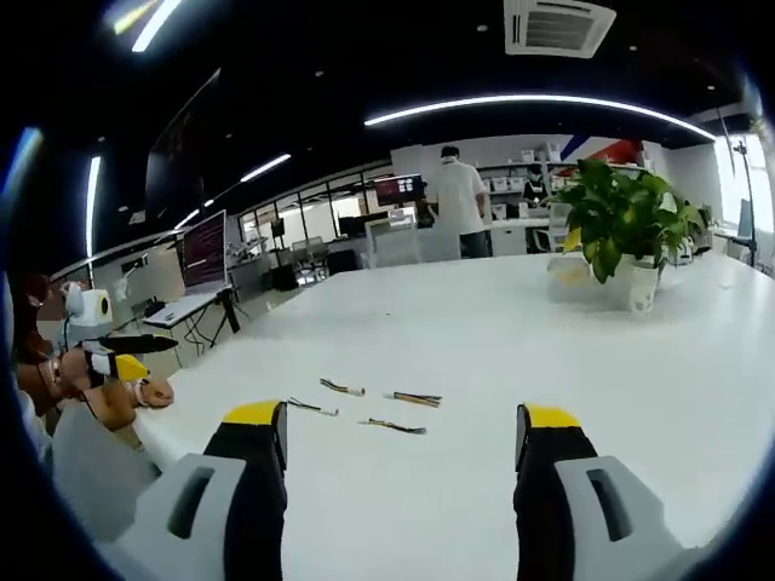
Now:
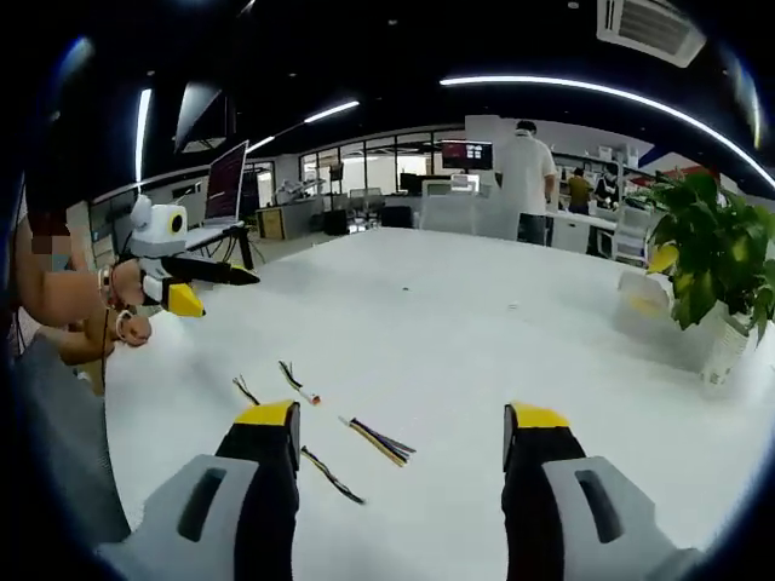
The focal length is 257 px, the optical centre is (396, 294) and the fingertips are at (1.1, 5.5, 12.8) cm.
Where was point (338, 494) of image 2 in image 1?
[400, 434]
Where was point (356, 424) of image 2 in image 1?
[398, 394]
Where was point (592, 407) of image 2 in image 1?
[550, 360]
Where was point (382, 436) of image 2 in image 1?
[415, 396]
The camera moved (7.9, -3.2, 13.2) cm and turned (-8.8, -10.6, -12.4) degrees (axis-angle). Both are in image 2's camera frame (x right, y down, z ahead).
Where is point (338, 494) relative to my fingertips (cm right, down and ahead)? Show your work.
Match in image 1: (400, 434)
Lens distortion: too large to triangulate
Estimated depth ≈ 15.3 cm
Right of the camera ≈ -4.6 cm
Down from the camera ≈ 15.8 cm
Offset = (right, down, depth) - fingertips = (-4.6, 15.8, 15.3) - (1.1, 5.5, 12.8) = (-5.7, 10.3, 2.5) cm
Between the fingers? no
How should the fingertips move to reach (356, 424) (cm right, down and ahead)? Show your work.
Match in image 1: (398, 394)
Lens distortion: small
Corrected for the turn = (398, 394) rotated by (8.8, 10.6, 12.4) degrees = (428, 355)
Disparity in x = 428 - 356 = 72 px
Pixels from centre = 428 - 396 = 32 px
Depth = (focal length · move right - pixels from centre · move ahead) / disparity = (257 · 7.9 - 32 · 13.2) / 72 = (2030.3 - 422.4) / 72 = 1607.9 / 72 = 22.3 cm
Right of the camera ≈ -3.9 cm
Down from the camera ≈ 12.6 cm
Offset = (right, down, depth) - fingertips = (-3.9, 12.6, 22.3) - (1.1, 5.5, 12.8) = (-5.0, 7.1, 9.5) cm
Between the fingers? no
